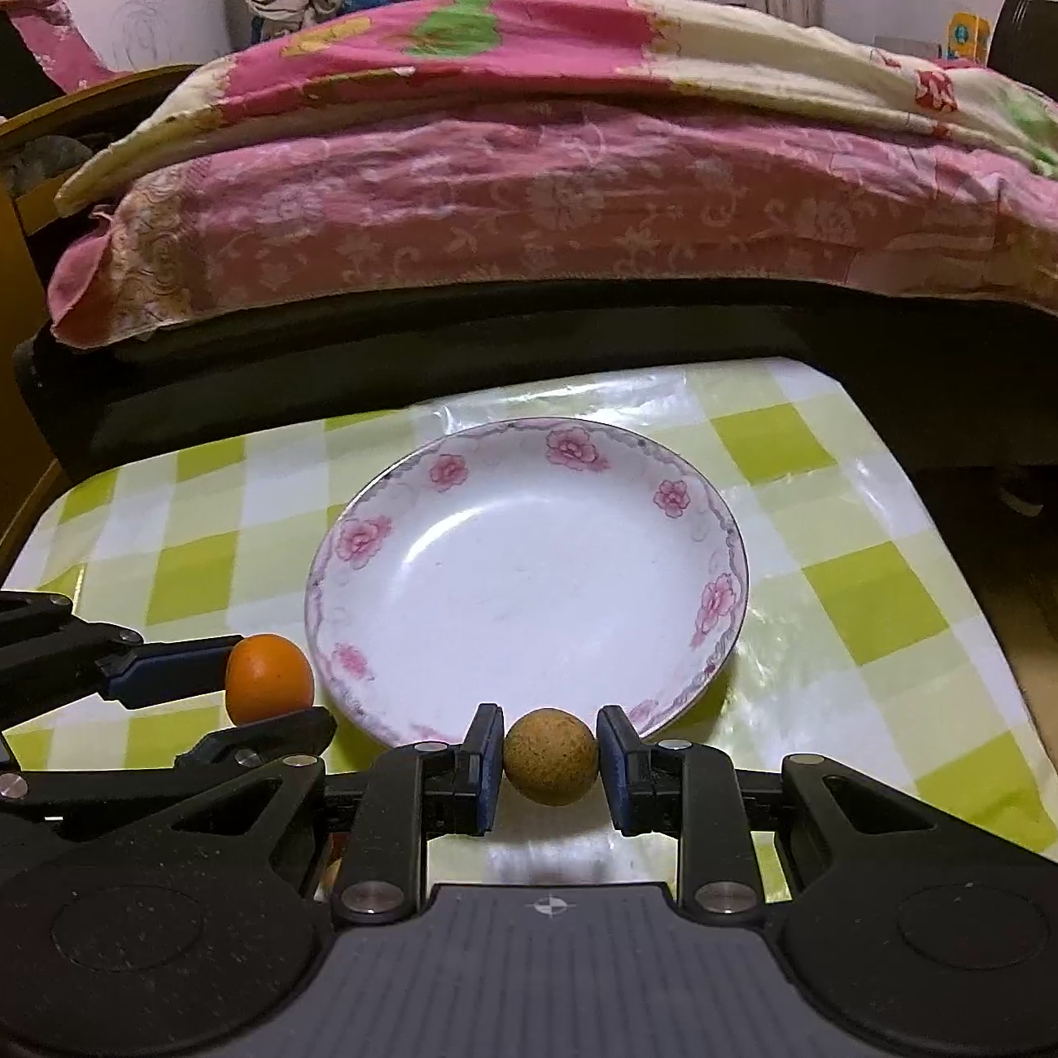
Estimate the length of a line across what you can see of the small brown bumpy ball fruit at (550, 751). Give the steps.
Real span ≈ 2.3 cm
Edge pixels: (550, 708), (550, 806)
Apparent span = 806 − 708 = 98 px
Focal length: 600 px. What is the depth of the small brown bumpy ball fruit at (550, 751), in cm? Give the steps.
Distance from the camera = focal length × real span / apparent span = 600 × 2.3 / 98 = 14.1 cm
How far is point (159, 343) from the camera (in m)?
0.335
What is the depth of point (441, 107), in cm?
28.6
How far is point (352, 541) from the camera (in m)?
0.271
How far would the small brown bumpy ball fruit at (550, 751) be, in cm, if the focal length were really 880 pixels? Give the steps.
Distance from the camera = focal length × real span / apparent span = 880 × 2.3 / 98 = 20.7 cm
